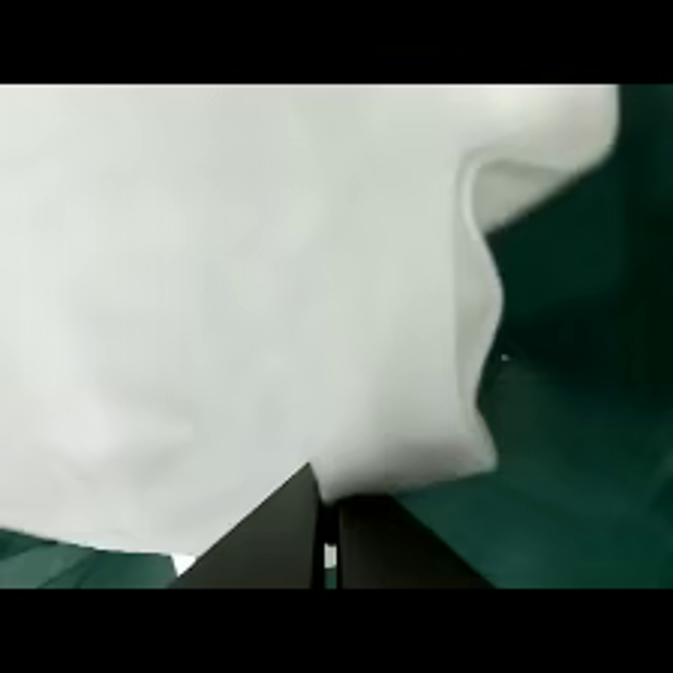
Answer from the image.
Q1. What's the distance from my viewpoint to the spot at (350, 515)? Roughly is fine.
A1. 5 in

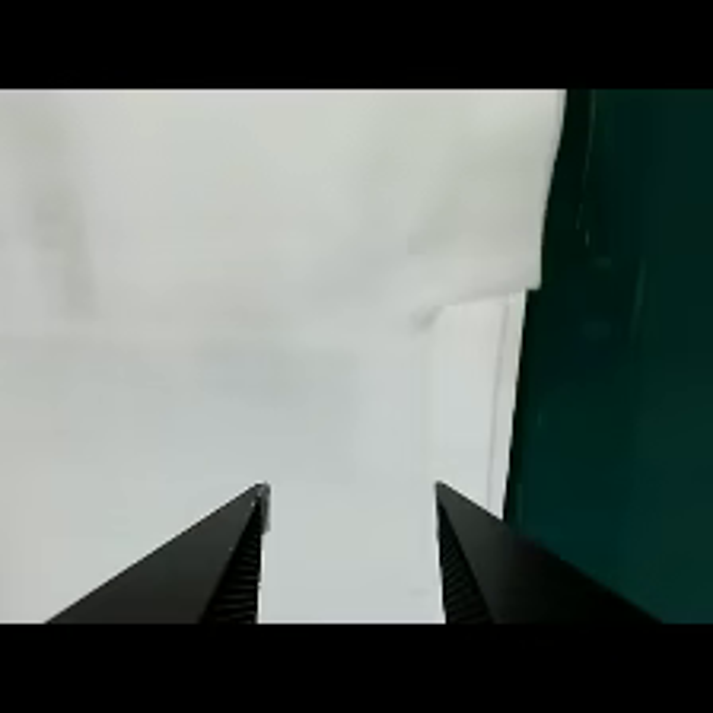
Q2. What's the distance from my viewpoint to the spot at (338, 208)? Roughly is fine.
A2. 10 in

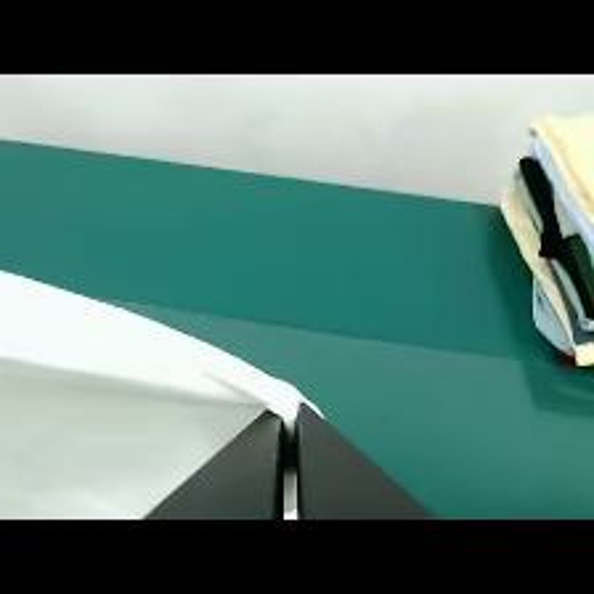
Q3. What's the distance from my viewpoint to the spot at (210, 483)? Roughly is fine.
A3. 5 in

